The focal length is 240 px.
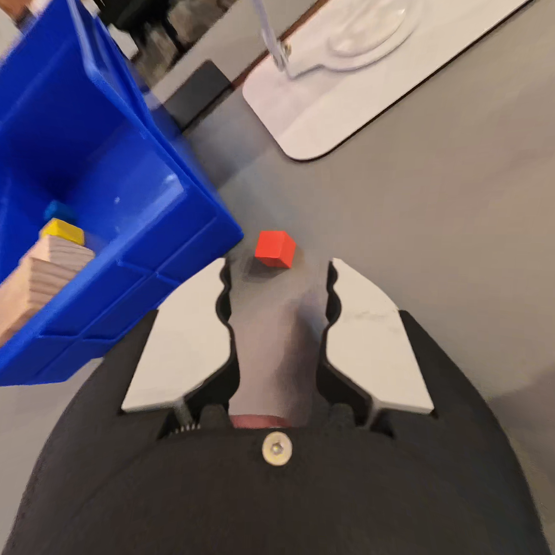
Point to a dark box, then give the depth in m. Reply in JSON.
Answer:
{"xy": [200, 91], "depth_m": 0.321}

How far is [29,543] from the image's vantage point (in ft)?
0.132

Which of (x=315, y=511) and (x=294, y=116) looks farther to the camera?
(x=294, y=116)

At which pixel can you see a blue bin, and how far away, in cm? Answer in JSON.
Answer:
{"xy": [121, 153], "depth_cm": 29.9}

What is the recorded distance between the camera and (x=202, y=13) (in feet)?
7.994

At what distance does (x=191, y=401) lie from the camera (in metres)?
0.062

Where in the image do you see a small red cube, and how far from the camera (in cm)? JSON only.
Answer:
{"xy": [275, 249], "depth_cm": 16.3}

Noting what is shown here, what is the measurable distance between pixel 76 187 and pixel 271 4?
343 millimetres

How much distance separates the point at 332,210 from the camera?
0.581 feet

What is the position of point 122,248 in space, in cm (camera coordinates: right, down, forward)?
(-8.9, -1.6, 14.0)

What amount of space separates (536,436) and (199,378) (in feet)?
0.457

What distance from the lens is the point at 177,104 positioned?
1.103 ft

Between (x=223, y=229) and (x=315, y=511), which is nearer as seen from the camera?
(x=315, y=511)

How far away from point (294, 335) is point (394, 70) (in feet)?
0.706

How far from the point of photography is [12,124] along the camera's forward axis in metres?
0.280

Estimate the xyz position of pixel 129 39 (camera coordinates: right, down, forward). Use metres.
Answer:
(-1.622, -2.594, 2.698)

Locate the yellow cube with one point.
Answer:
(65, 231)

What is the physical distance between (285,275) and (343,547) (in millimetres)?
146

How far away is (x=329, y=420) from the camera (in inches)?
2.21

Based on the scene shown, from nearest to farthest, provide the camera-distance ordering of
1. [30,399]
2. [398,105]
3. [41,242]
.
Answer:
[398,105] → [41,242] → [30,399]

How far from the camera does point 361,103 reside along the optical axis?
0.631ft
